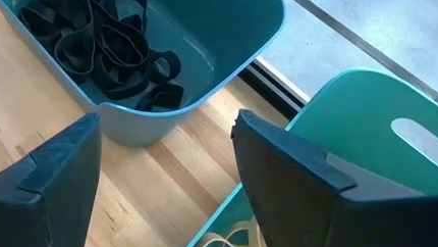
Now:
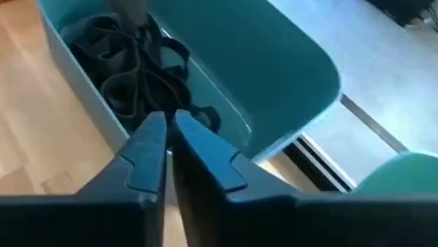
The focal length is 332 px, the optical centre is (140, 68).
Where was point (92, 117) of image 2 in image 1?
[56, 78]
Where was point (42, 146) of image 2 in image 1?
[11, 112]
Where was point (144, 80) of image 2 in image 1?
[100, 34]
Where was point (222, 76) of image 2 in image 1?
[181, 17]
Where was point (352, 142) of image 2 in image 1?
[335, 58]
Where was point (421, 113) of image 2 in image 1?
[401, 21]
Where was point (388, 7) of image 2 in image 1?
out of view
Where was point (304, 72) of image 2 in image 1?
[253, 5]
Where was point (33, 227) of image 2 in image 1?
on the gripper
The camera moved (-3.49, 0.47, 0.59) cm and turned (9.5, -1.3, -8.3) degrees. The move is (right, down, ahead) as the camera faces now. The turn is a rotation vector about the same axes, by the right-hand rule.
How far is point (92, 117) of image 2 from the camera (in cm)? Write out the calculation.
Match in image 1: (56, 78)
Lens distortion: small
Without the rotation = (56, 78) rotated by (-9.5, 1.3, 8.3) degrees = (58, 122)
Parallax in x = 58 − 92 = -34 px
Pixels from centre = 58 − 140 = -82 px
Depth = (focal length × move right − pixels from centre × move ahead) ÷ parallax = (332 × (-3.49) − (-82) × 0.59) ÷ (-34) = (-1158.68 − (-48.38)) ÷ (-34) = -1110.3 ÷ (-34) = 32.7 cm
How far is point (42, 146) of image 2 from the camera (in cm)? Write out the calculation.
Match in image 1: (11, 112)
Lens distortion: small
Without the rotation = (11, 112) rotated by (-9.5, 1.3, 8.3) degrees = (7, 150)
Parallax in x = 7 − 42 = -35 px
Pixels from centre = 7 − 140 = -133 px
Depth = (focal length × move right − pixels from centre × move ahead) ÷ parallax = (332 × (-3.49) − (-133) × 0.59) ÷ (-35) = (-1158.68 − (-78.47)) ÷ (-35) = -1080.21 ÷ (-35) = 30.9 cm
